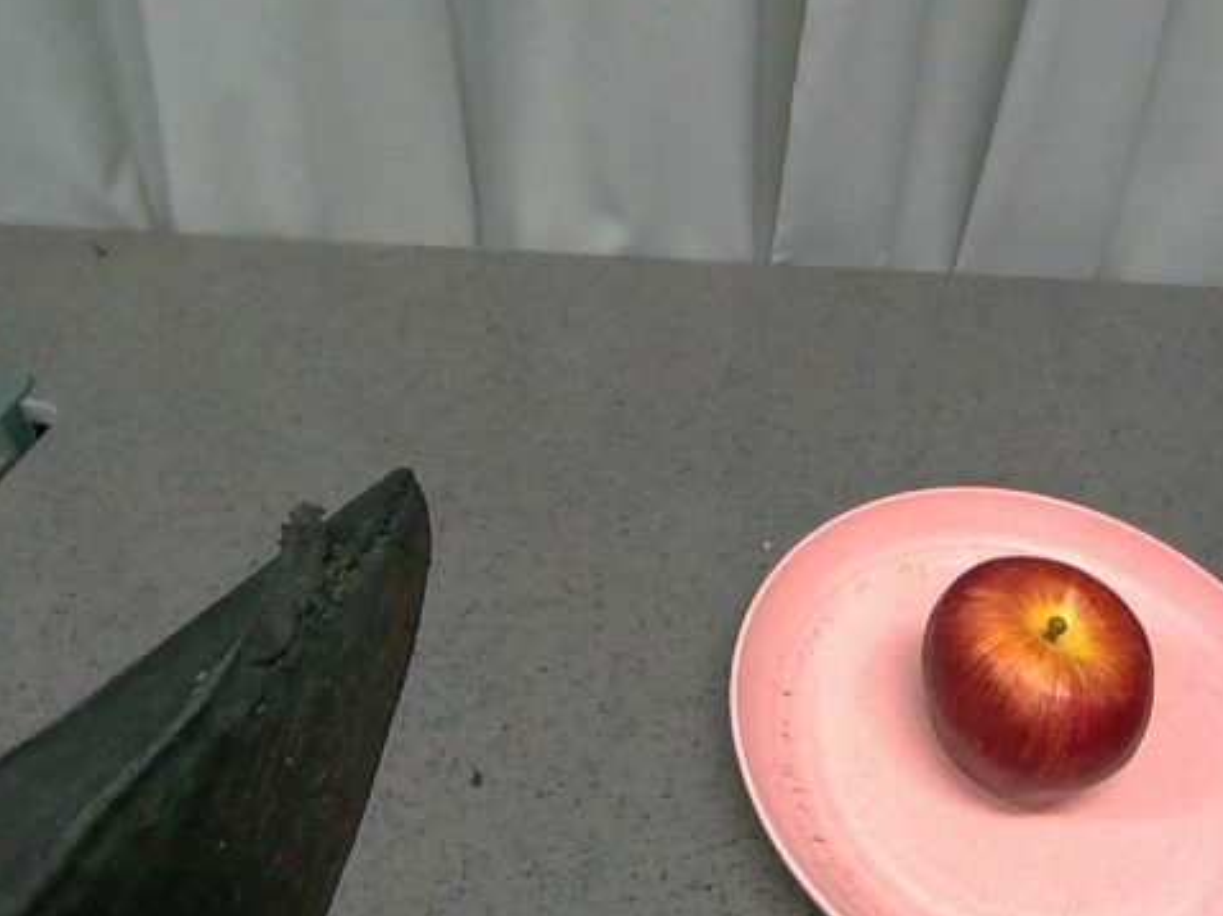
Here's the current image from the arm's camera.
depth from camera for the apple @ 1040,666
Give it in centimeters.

~33.8 cm.

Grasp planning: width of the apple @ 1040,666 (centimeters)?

~8.1 cm.

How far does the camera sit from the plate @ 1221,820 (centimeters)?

~36.8 cm.

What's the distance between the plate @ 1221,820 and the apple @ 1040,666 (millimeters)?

~105 mm.

